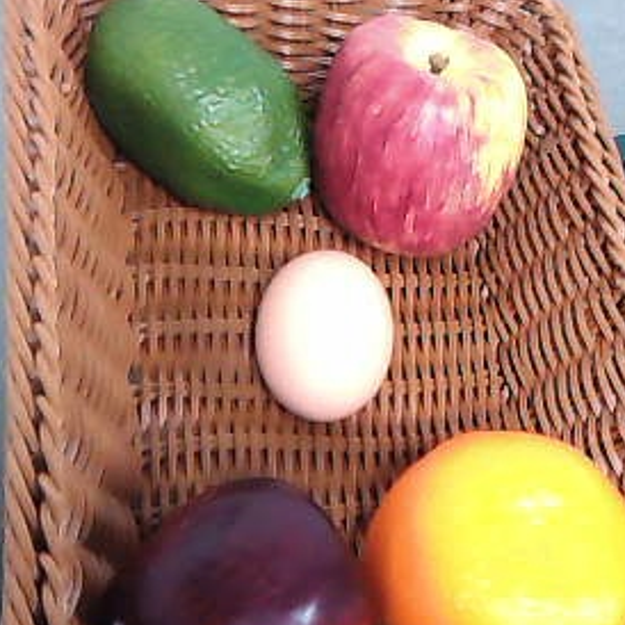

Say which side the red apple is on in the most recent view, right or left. right
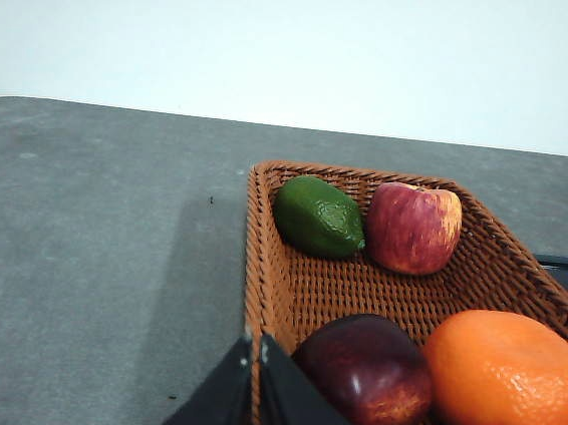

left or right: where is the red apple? right
